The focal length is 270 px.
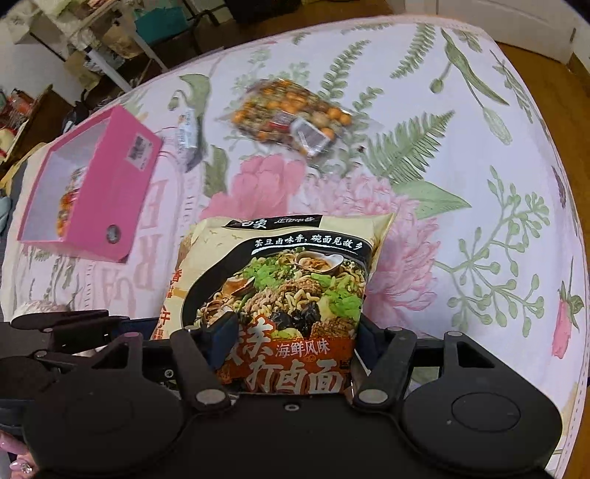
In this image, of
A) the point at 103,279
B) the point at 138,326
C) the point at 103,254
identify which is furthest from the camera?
the point at 103,279

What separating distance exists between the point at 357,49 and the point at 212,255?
0.36 meters

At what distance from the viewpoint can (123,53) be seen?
103.7cm

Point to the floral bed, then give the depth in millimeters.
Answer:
(461, 147), 233 millimeters

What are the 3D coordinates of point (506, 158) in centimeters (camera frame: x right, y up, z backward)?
(23.4, 10.7, -21.4)

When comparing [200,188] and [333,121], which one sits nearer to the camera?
[333,121]

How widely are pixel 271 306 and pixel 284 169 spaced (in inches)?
7.73

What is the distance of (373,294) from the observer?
23.4cm

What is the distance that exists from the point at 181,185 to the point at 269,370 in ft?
0.96

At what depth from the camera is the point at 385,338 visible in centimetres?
10.1

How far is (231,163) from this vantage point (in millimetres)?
311

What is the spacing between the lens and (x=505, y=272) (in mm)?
198

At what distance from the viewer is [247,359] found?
12.8 cm

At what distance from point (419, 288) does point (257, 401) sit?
0.20 m

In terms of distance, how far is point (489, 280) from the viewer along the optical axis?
7.95 inches

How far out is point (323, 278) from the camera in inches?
5.34

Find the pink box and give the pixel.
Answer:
(88,191)

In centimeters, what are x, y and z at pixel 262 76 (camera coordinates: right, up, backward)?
(-4.3, 27.2, -34.5)
